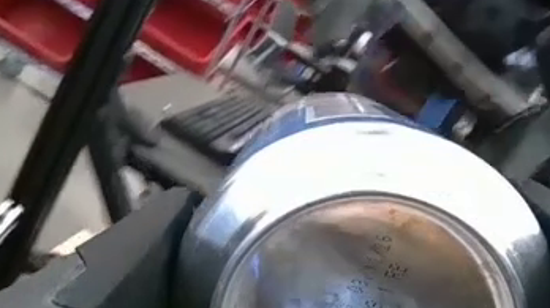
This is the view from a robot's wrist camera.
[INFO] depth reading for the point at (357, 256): 8 centimeters
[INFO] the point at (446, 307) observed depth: 8 centimeters
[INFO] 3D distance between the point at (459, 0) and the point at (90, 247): 21 centimeters
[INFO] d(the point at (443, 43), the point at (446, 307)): 18 centimeters
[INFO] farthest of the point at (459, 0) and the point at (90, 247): The point at (459, 0)
